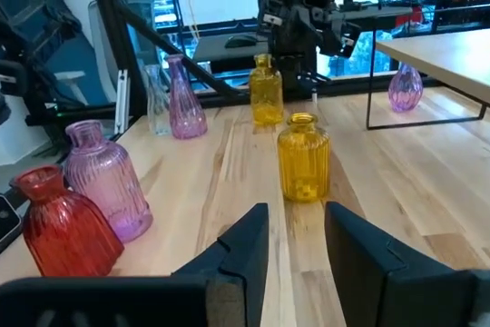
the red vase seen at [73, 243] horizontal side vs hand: Left
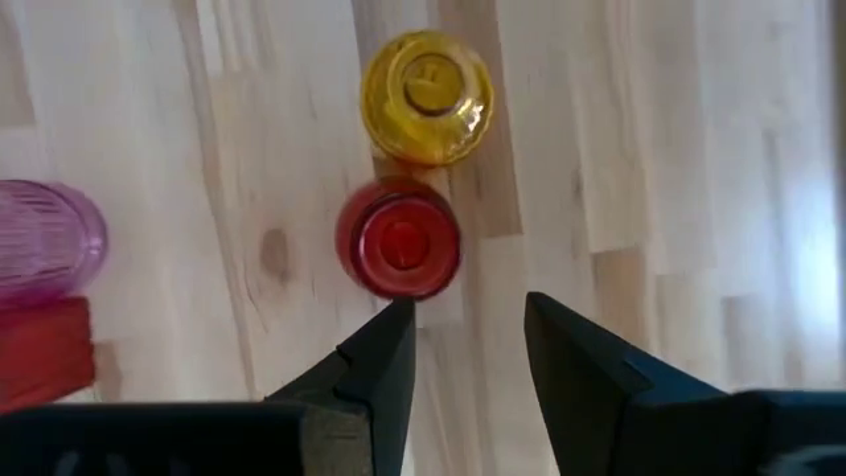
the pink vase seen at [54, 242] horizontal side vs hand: Left
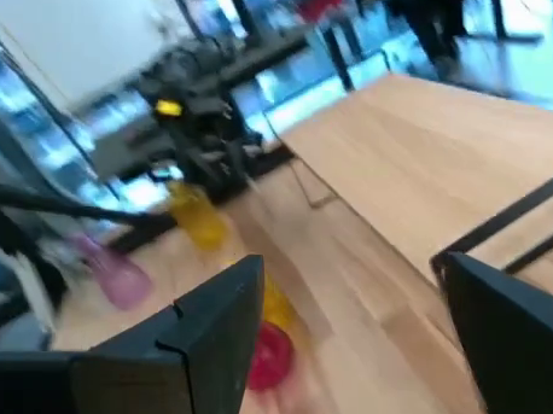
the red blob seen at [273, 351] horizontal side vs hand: Left
